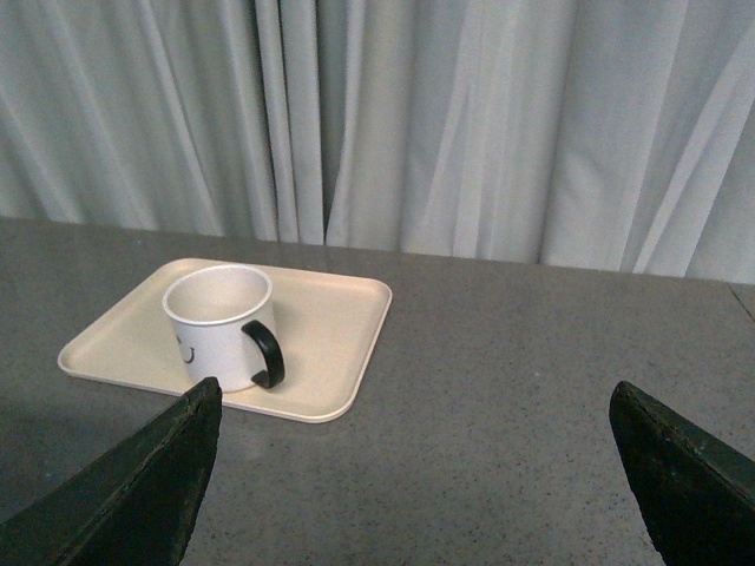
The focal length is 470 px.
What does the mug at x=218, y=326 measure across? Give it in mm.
84 mm
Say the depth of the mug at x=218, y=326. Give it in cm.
38.5 cm
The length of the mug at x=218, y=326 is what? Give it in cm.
11.9 cm
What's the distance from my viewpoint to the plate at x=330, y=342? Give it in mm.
497 mm
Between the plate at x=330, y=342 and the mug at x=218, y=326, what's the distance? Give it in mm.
141 mm
